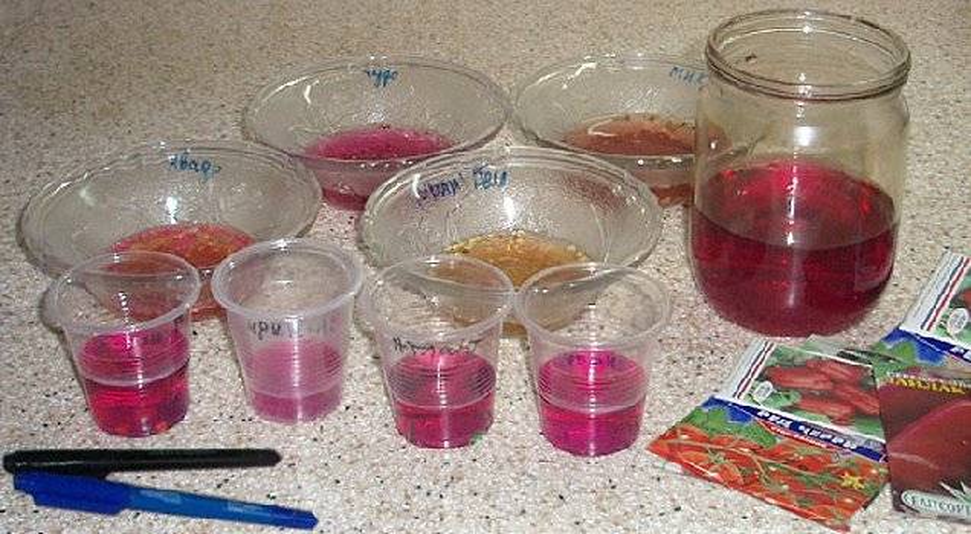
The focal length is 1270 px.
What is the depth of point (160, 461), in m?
0.810
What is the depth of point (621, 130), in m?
1.203
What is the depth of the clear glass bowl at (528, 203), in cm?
104.8
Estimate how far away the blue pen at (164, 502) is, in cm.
77.9
